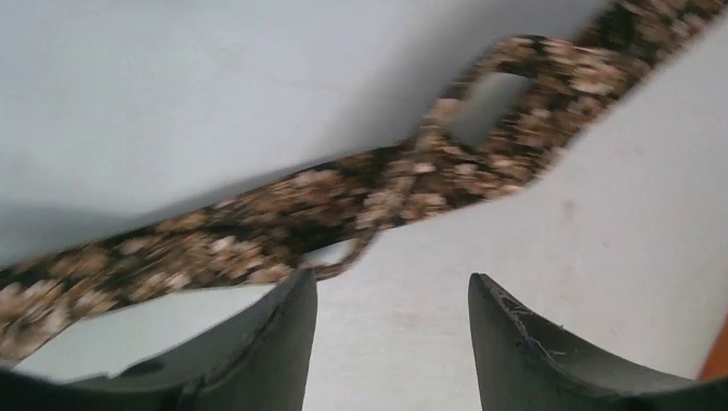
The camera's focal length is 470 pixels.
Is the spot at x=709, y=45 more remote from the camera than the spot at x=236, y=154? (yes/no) Yes
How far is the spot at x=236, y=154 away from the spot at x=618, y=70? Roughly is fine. That's roughly 239 millimetres.
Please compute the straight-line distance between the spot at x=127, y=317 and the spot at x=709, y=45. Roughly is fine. ~431 millimetres
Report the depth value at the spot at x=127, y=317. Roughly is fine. It's roughly 260 millimetres from the lens.
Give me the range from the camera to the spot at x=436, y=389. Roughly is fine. About 346 millimetres from the camera.
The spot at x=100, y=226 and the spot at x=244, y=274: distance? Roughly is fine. roughly 74 millimetres
